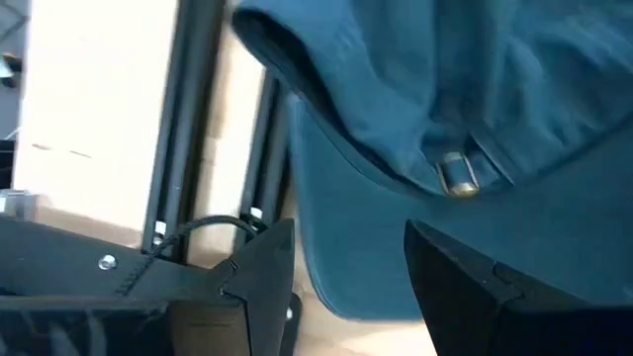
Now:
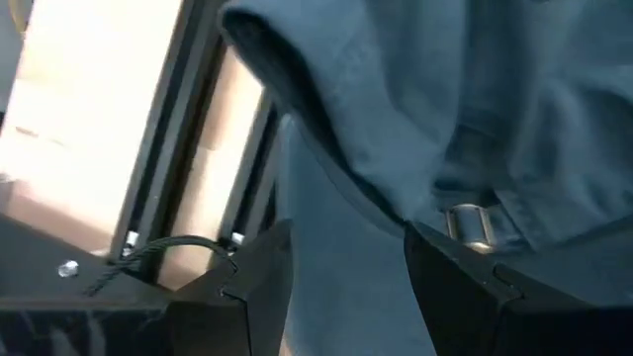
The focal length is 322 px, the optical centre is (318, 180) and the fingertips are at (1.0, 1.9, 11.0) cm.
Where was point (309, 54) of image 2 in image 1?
[306, 40]
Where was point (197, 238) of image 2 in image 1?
[220, 217]
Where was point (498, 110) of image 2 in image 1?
[468, 69]
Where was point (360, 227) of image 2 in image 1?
[364, 186]
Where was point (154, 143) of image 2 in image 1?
[169, 140]
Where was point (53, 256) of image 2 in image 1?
[90, 254]
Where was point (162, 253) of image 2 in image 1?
[189, 237]
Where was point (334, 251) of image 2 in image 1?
[344, 208]
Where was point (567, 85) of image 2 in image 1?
[524, 40]
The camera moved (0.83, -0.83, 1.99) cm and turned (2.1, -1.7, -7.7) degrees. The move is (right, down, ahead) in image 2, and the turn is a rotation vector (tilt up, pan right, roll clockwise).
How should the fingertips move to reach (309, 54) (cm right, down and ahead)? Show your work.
Match in image 1: (306, 40)
Lens distortion: small
Without the rotation = (306, 40) rotated by (-2.1, 1.7, 7.7) degrees = (333, 54)
Disparity in x = 333 − 309 = 24 px
Pixels from centre = 333 − 318 = 15 px
Depth = (focal length × move right − pixels from centre × move ahead) ÷ disparity = (322 × 0.83 − 15 × 1.99) ÷ 24 = (267.26 − 29.85) ÷ 24 = 237.41 ÷ 24 = 9.9 cm
Right of the camera = (x − centre x) × depth ÷ focal length = (309 − 318) × 9.9 ÷ 322 = -0.3 cm
Down from the camera = (y − centre y) × depth ÷ focal length = (54 − 180) × 9.9 ÷ 322 = -3.9 cm
Offset = (right, down, depth) − fingertips = (-0.3, -3.9, 9.9) − (1.0, 1.9, 11.0) = (-1.3, -5.8, -1.1) cm
If I closed now, would that point be between the fingertips? no
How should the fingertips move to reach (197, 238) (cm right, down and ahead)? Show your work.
Match in image 1: (220, 217)
Lens distortion: small
Without the rotation = (220, 217) rotated by (-2.1, 1.7, 7.7) degrees = (225, 216)
Disparity in x = 225 − 197 = 28 px
Pixels from centre = 225 − 318 = -93 px
Depth = (focal length × move right − pixels from centre × move ahead) ÷ disparity = (322 × 0.83 − (-93) × 1.99) ÷ 28 = (267.26 − (-185.07)) ÷ 28 = 452.33 ÷ 28 = 16.2 cm
Right of the camera = (x − centre x) × depth ÷ focal length = (197 − 318) × 16.2 ÷ 322 = -6.1 cm
Down from the camera = (y − centre y) × depth ÷ focal length = (238 − 180) × 16.2 ÷ 322 = 2.9 cm
Offset = (right, down, depth) − fingertips = (-6.1, 2.9, 16.2) − (1.0, 1.9, 11.0) = (-7.1, 1.0, 5.2) cm
If I closed now, would that point be between the fingertips? no
